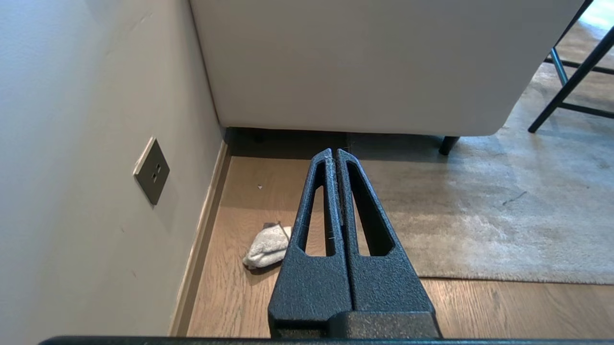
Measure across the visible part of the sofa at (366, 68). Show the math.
Physical span ≈ 82.6 cm
Edge pixels: (206, 68), (537, 68)
Span in pixels = 537 - 206 = 331 px
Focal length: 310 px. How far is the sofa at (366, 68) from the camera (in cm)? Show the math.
Distance from the camera = focal length · physical span / span in pixels = 310 · 82.6 / 331 = 77.4 cm
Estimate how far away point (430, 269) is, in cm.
81.3
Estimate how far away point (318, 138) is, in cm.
113.0
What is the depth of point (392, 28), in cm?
70.1
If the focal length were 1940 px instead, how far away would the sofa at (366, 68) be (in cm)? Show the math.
Distance from the camera = focal length · physical span / span in pixels = 1940 · 82.6 / 331 = 484.1 cm
